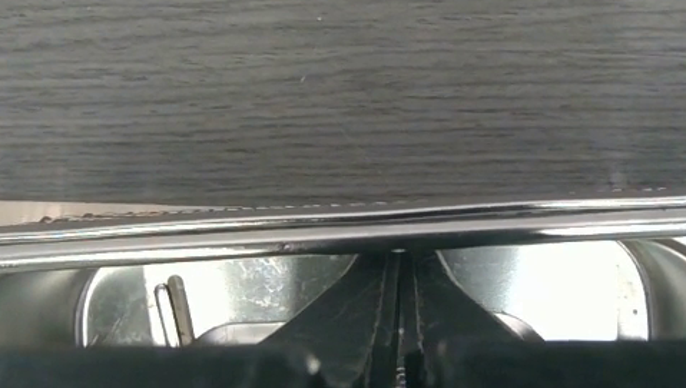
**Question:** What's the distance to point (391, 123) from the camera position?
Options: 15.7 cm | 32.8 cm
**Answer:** 15.7 cm

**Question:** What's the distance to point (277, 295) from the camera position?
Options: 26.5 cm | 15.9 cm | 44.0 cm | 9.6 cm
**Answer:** 15.9 cm

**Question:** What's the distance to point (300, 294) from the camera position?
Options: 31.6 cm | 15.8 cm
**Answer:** 15.8 cm

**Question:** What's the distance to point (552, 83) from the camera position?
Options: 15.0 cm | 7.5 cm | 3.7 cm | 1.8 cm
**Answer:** 15.0 cm

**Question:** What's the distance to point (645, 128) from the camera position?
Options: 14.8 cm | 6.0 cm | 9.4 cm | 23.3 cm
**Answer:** 14.8 cm

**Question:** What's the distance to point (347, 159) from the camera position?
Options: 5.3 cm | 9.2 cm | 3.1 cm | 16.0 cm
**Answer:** 16.0 cm

